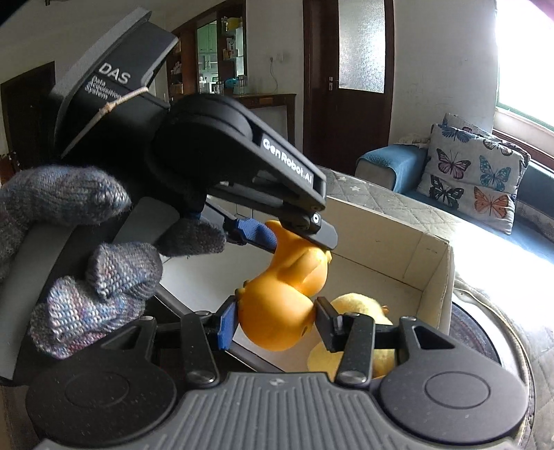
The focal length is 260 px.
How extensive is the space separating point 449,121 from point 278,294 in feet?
5.366

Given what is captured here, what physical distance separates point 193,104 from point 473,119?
1.856 metres

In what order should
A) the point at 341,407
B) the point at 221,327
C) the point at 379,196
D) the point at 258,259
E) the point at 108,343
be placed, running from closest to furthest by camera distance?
the point at 341,407 → the point at 108,343 → the point at 221,327 → the point at 258,259 → the point at 379,196

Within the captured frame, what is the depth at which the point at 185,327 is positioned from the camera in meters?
0.083

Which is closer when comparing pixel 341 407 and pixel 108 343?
pixel 341 407

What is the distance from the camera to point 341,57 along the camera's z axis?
200.4 centimetres

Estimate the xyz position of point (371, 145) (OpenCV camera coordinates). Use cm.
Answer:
(78.3, -82.5, 200.3)

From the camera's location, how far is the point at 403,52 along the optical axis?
1.312 metres

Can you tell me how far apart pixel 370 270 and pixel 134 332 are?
19.5cm

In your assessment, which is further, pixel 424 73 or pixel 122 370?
pixel 424 73

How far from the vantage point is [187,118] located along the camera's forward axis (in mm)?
65

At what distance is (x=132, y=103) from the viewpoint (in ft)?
0.213

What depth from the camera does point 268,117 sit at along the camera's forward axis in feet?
8.737

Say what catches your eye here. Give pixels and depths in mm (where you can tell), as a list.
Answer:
- orange rubber duck (280,298): 117 mm
- yellow toy (360,305)

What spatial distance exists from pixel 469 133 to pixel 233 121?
1.519m

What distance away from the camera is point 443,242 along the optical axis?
167 mm

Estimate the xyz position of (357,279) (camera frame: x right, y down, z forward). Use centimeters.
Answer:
(7.1, 3.4, 22.7)

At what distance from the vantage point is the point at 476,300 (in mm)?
200
